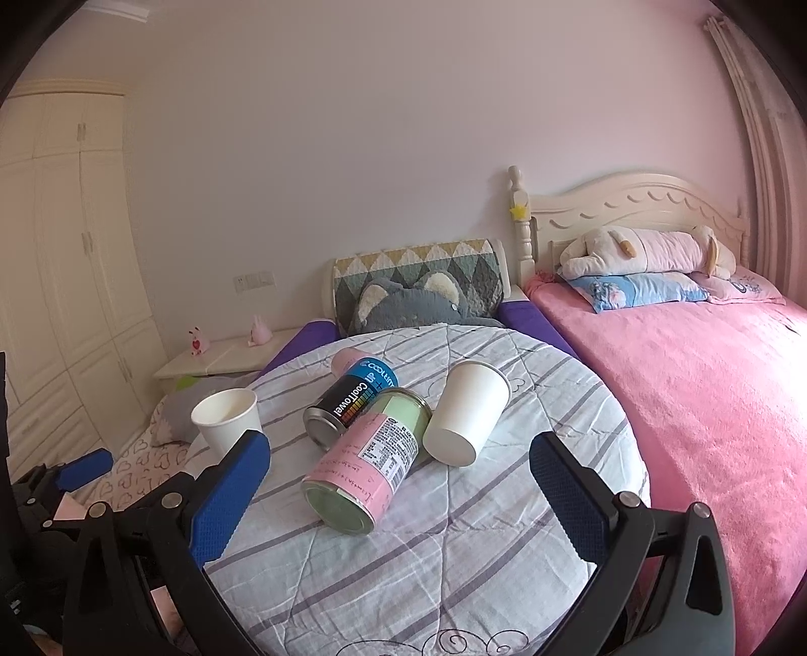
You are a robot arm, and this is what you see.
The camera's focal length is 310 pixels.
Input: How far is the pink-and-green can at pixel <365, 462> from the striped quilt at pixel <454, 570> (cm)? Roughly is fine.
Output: The distance is about 11 cm.
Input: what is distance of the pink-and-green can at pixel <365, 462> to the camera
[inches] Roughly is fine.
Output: That's 9 in.
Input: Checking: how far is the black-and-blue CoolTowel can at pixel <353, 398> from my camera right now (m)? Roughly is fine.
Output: 0.33 m, roughly.
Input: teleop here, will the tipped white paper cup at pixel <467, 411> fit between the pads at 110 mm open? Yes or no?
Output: yes
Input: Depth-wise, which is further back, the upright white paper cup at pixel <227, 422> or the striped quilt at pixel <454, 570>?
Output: The more distant is the upright white paper cup.
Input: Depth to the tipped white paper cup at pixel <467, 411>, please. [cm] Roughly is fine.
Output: Looks like 27 cm.
